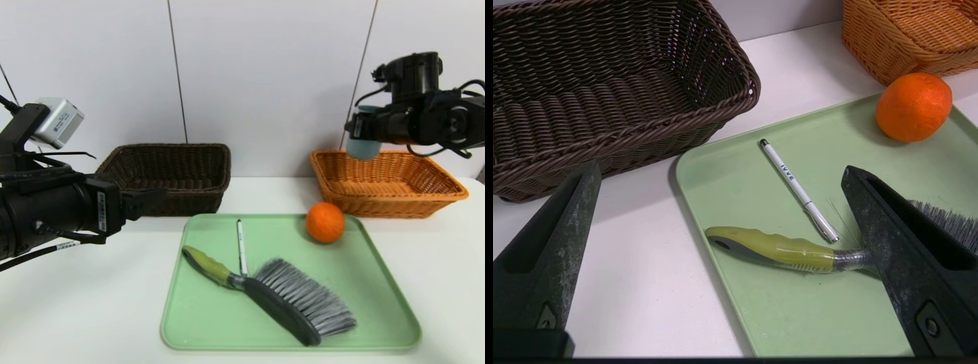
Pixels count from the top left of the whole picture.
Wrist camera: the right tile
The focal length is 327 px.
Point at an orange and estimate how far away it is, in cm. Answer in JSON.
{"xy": [914, 105], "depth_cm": 34.9}
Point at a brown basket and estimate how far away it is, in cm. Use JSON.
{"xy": [574, 91], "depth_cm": 40.1}
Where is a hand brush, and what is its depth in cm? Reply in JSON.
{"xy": [776, 249], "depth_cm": 29.3}
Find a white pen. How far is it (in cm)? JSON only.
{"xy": [798, 190], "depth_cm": 34.9}
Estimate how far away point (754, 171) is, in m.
0.366
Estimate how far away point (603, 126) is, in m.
0.374
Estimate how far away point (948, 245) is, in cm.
8.1
